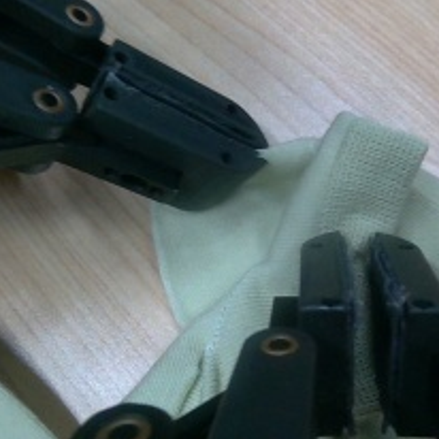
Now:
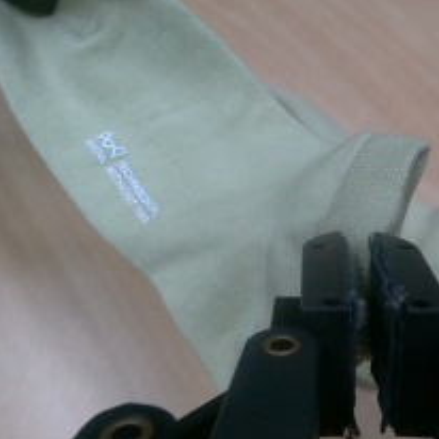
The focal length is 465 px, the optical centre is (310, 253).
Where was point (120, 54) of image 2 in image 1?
out of view
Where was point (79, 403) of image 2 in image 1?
out of view
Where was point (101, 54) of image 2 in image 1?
out of view
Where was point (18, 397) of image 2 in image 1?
out of view
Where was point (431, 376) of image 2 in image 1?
on the gripper
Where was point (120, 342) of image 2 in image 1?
out of view
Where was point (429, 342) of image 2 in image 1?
on the gripper
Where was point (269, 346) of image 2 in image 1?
on the gripper
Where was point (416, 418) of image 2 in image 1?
on the gripper
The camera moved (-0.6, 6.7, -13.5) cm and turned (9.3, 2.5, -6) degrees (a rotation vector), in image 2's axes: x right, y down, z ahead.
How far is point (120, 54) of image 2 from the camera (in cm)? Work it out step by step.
In image 1: out of view, so can't triangulate
Depth by eye ≈ 17.0 cm
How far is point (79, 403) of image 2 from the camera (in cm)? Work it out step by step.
In image 1: out of view, so can't triangulate
Depth by eye ≈ 19.0 cm
